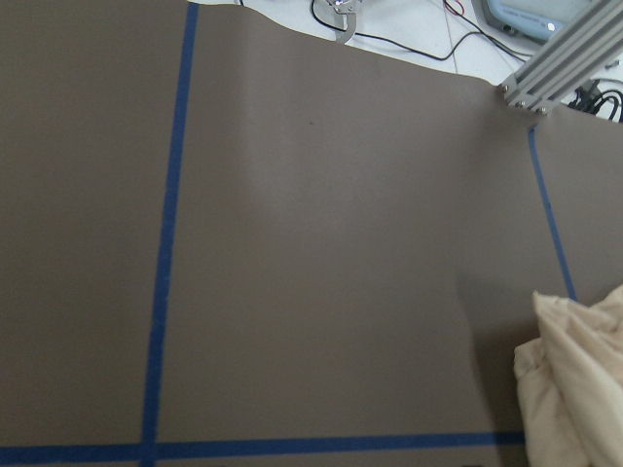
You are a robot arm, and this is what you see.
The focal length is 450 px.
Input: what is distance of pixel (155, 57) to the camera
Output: Looks like 39.7 cm.
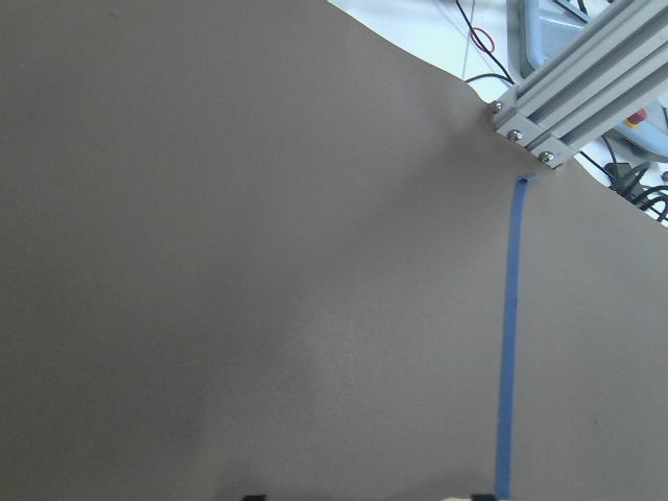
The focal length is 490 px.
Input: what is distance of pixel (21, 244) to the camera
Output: Looks like 19.2 cm.
